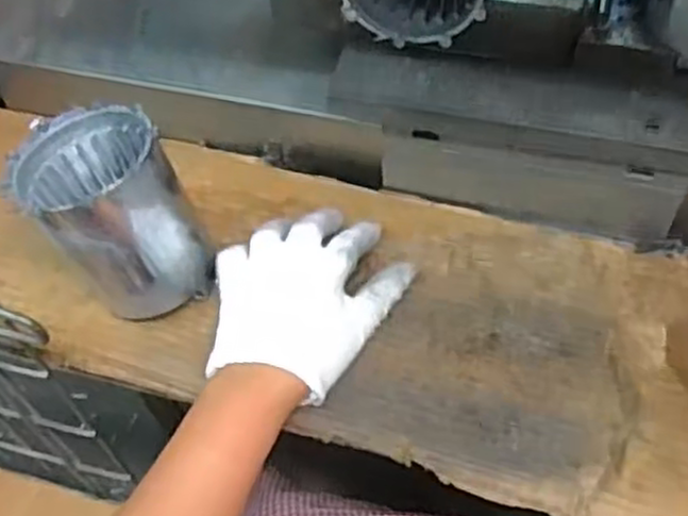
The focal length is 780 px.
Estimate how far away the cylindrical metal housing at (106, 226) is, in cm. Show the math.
Opposite edges: (59, 114), (153, 319)
Actual span ≈ 14.8 cm
Apparent span = sqrt((153 - 59)^2 + (319 - 114)^2) = 226 px
Depth = focal length * actual span / apparent span = 780 * 14.8 / 226 = 51.1 cm
